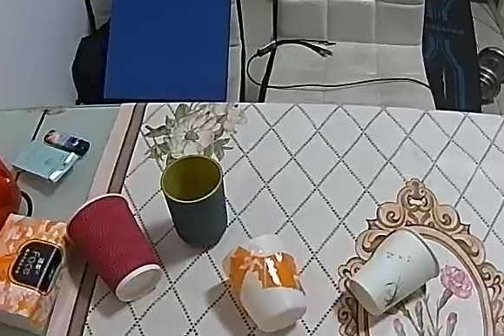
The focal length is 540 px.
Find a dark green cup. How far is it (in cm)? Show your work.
Location: (195, 198)
Endpoints: (188, 156), (202, 249)
Apparent span = √((202 − 188)² + (249 − 156)²) = 94 px
Real span ≈ 11.5 cm
Depth = focal length × real span ÷ apparent span = 540 × 11.5 ÷ 94 = 66.1 cm
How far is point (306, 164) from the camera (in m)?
0.735
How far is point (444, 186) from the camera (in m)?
0.695
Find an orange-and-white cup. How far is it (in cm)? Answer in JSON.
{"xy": [268, 285], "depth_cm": 56.5}
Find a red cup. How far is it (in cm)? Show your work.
Location: (114, 245)
Endpoints: (88, 202), (140, 296)
Apparent span = √((140 − 88)² + (296 − 202)²) = 107 px
Real span ≈ 12.8 cm
Depth = focal length × real span ÷ apparent span = 540 × 12.8 ÷ 107 = 64.6 cm
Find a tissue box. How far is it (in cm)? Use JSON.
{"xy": [18, 271], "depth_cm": 61.1}
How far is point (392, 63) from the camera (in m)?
1.310
